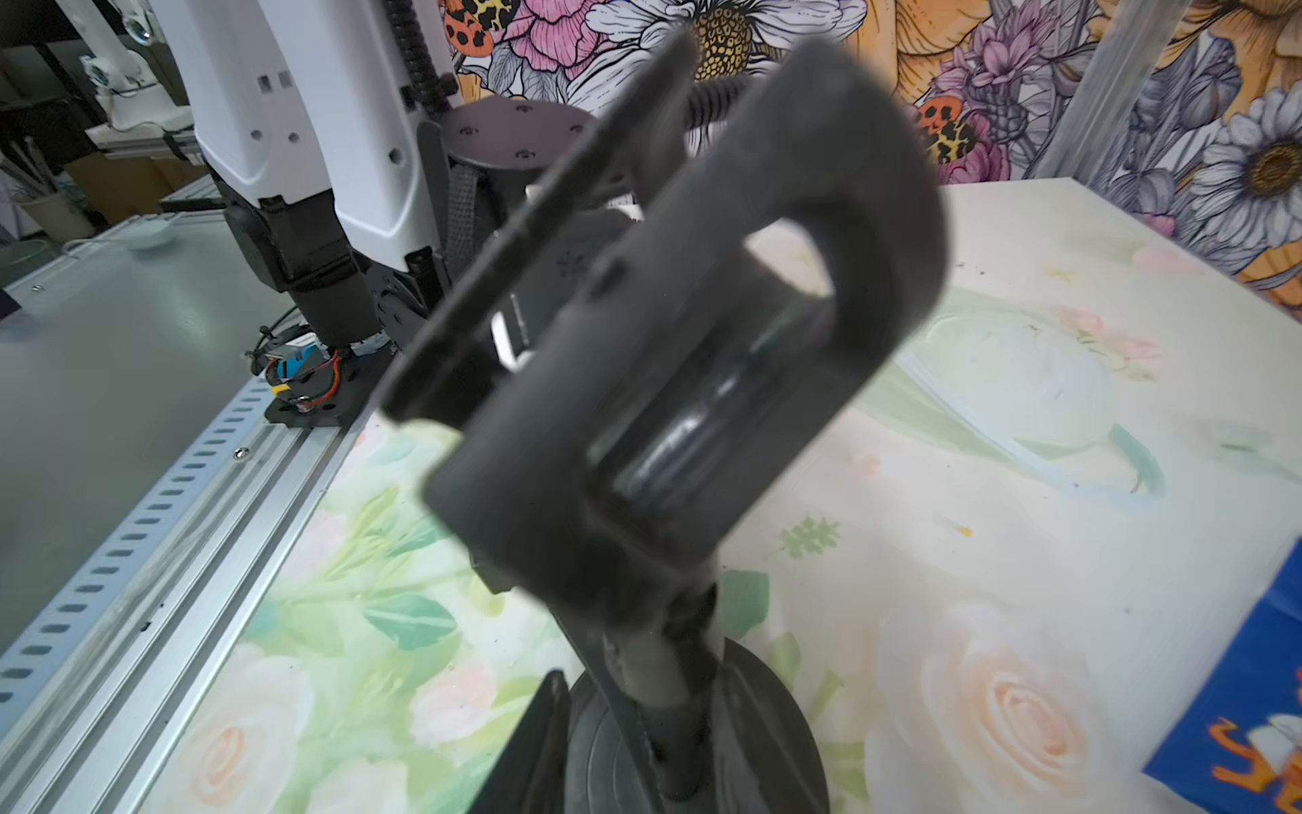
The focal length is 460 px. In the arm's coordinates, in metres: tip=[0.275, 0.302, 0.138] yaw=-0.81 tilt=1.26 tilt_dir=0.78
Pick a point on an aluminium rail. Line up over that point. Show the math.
Aluminium rail: at (242, 554)
Where the gripper would land: (662, 802)
Error right in the image ≈ -0.253 m
Error up in the image ≈ 0.114 m
Image right, in the arm's axes = (cos(yaw), sin(yaw)) = (cos(-0.81), sin(-0.81)) = (0.689, -0.724)
Image up, in the arm's axes = (-sin(yaw), cos(yaw)) = (0.724, 0.689)
Move = error right × image right + error up × image up = -0.253 × (0.689, -0.724) + 0.114 × (0.724, 0.689) = (-0.092, 0.262) m
Goal = tip + move = (0.275, 0.302) + (-0.092, 0.262) = (0.183, 0.564) m
Length of the move = √((-0.092)² + 0.262²) = 0.278 m
Lined up to begin with (within 0.02 m)? 0.278 ≥ 0.02, so no
